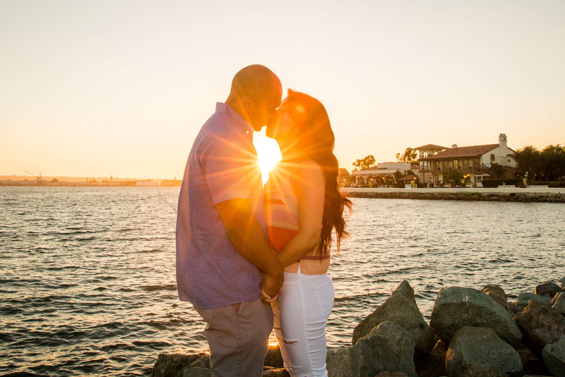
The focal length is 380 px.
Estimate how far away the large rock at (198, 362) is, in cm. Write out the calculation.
Edges: (189, 365), (210, 365)
Physical size ≈ 29.5 cm
Apparent size = 210 − 189 = 21 px
Depth = focal length × physical size ÷ apparent size = 380 × 29.5 ÷ 21 = 533.8 cm
